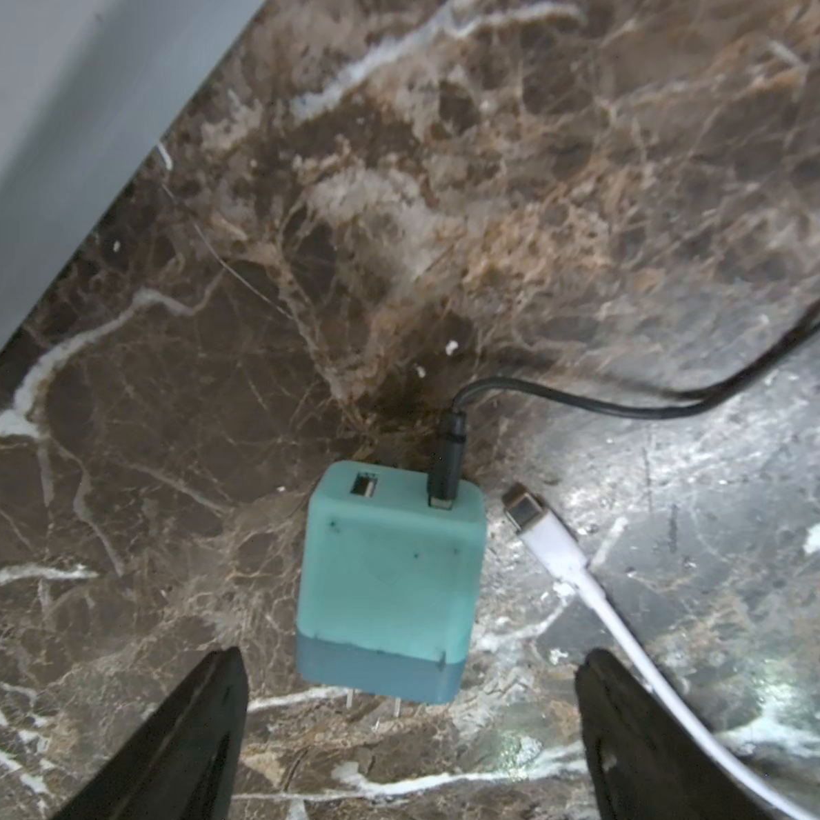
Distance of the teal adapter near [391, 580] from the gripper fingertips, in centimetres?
1.8 centimeters
